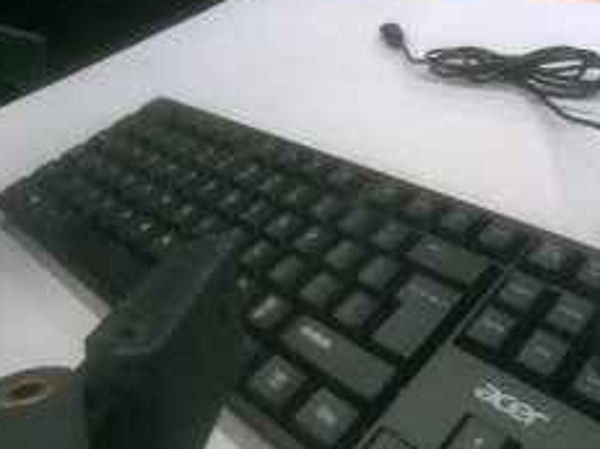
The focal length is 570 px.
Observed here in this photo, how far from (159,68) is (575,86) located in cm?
34.3

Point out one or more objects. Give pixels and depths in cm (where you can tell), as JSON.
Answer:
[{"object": "cable coil", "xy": [525, 66]}, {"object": "arrow keys", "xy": [474, 442], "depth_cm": 15.8}]

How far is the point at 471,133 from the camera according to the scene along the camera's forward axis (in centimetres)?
31.6

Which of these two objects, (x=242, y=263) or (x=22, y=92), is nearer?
(x=242, y=263)

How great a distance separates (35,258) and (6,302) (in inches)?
1.27

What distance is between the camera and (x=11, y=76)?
30.2 centimetres

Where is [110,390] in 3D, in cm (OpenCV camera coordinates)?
(-2.2, 2.0, 7.0)

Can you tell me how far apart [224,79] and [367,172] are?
0.225 meters

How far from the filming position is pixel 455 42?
414 millimetres

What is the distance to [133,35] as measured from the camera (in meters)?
0.609

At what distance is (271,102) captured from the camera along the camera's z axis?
40.7cm

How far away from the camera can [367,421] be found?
175 mm

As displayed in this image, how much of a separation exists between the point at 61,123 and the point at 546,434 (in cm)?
41.8

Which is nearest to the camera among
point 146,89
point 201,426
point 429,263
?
point 201,426

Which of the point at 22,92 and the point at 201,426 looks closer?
the point at 201,426

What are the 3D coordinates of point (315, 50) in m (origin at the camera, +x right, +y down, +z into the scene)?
(0.014, -0.141, 0.462)

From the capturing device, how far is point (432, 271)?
212mm

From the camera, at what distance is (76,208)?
1.061 ft
